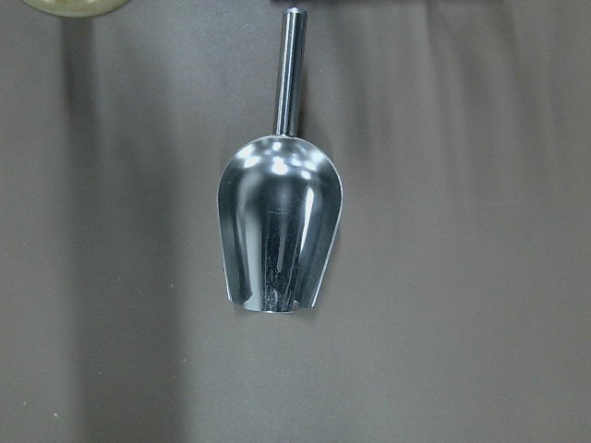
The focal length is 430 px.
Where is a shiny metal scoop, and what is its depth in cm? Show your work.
Position in the image: (280, 196)
Opposite edges: (231, 160), (330, 160)
Apparent size = 330 - 231 = 99 px
Physical size ≈ 7.5 cm
Distance = focal length * physical size / apparent size = 430 * 7.5 / 99 = 32.6 cm
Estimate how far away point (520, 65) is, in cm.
38.6
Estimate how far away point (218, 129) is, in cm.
36.6
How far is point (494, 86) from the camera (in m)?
0.384
